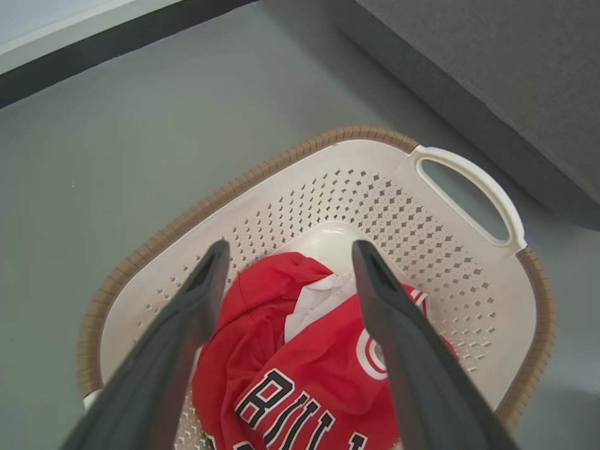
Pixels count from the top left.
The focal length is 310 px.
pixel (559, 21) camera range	26.1 centimetres
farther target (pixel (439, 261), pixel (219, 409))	pixel (439, 261)
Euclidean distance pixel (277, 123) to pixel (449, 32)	22.0 centimetres
